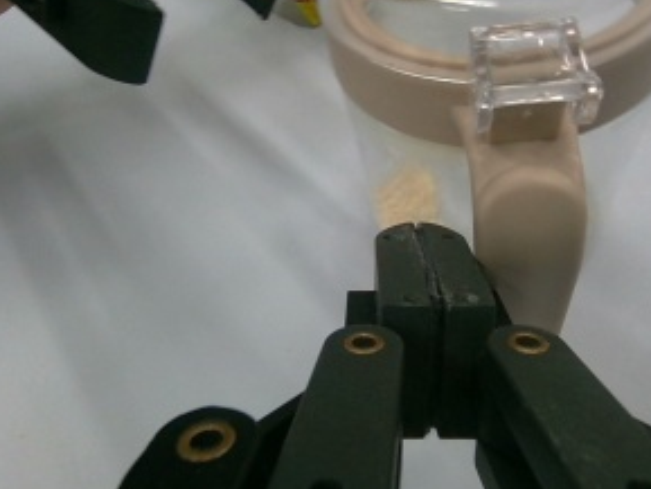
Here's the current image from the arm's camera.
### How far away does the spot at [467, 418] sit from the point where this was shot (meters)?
0.077m

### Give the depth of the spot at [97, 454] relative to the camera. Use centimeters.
16.6cm

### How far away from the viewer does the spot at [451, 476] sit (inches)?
5.3in

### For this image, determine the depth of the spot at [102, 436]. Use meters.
0.169m

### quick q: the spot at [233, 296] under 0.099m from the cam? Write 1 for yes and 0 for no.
0

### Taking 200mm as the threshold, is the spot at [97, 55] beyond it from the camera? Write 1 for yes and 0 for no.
0

